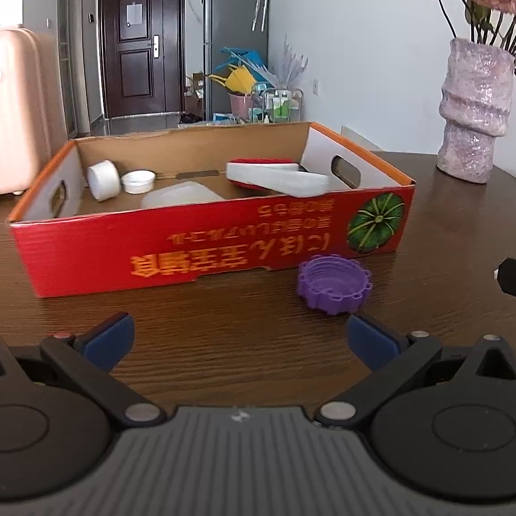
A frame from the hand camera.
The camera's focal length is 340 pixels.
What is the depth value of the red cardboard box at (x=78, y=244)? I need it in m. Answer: around 0.211 m
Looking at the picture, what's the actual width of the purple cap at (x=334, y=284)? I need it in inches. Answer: around 2.0 in
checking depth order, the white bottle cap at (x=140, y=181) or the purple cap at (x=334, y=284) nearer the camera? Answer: the purple cap
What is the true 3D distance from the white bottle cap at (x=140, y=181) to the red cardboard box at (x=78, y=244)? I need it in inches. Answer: around 7.8 in
